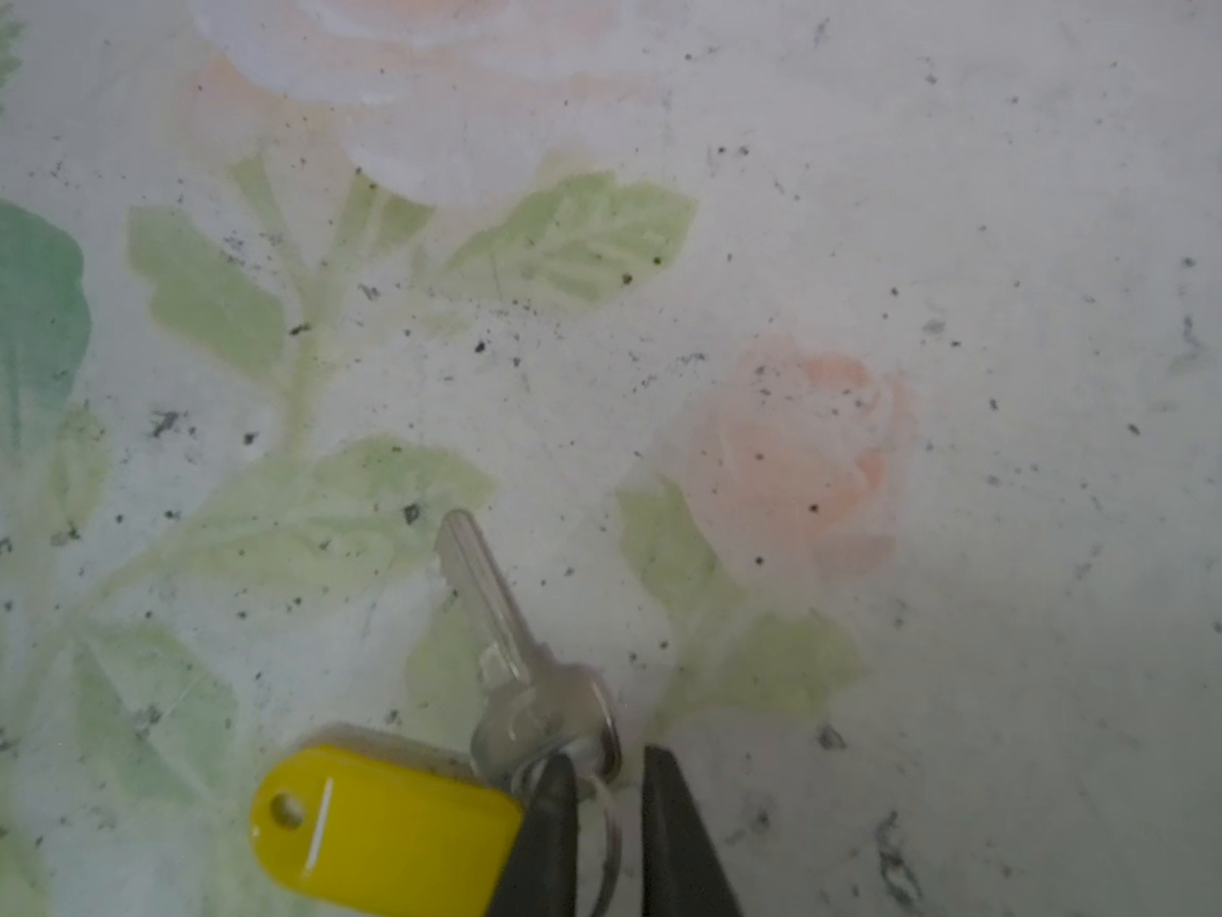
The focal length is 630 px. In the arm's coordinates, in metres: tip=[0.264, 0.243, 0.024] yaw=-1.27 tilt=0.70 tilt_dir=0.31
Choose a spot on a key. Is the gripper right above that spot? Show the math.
Key: at (504, 640)
Spot straight below the gripper: (601, 757)
Gap right in the image ≈ -0.017 m
Gap up in the image ≈ 0.019 m
Image right, in the arm's axes = (cos(yaw), sin(yaw)) = (cos(-1.27), sin(-1.27)) = (0.296, -0.955)
Image up, in the arm's axes = (-sin(yaw), cos(yaw)) = (0.955, 0.296)
Move = gap right × image right + gap up × image up = -0.017 × (0.296, -0.955) + 0.019 × (0.955, 0.296) = (0.013, 0.022) m
Target = tip + move = (0.264, 0.243) + (0.013, 0.022) = (0.277, 0.265) m
Length of the move = √(0.013² + 0.022²) = 0.026 m
Lined up (within 0.02 m)? 0.026 ≥ 0.02, so no
